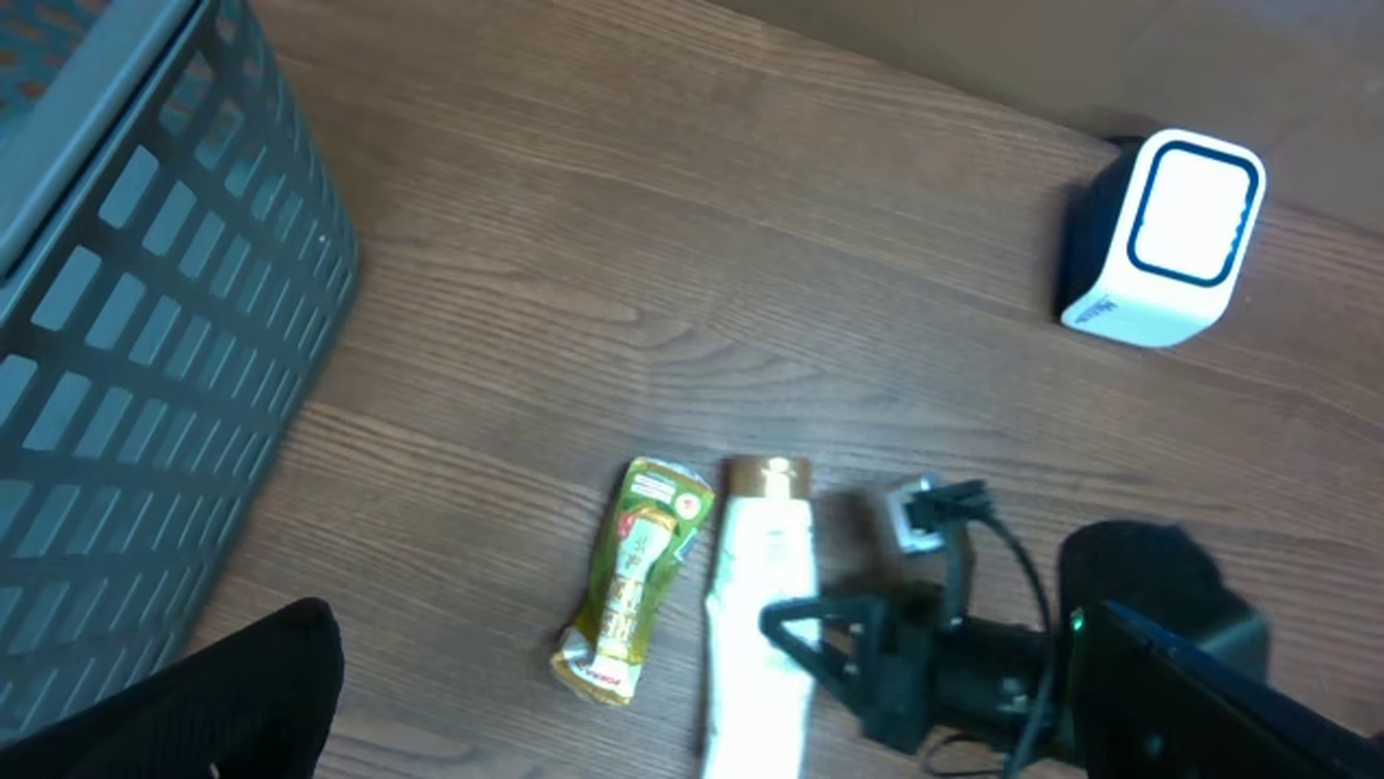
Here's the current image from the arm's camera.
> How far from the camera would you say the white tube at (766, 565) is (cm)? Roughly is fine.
around 41 centimeters
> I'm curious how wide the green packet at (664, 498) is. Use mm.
around 45 millimeters
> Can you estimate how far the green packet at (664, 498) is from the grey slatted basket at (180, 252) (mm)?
around 252 millimeters
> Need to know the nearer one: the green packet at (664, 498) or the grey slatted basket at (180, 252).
the grey slatted basket
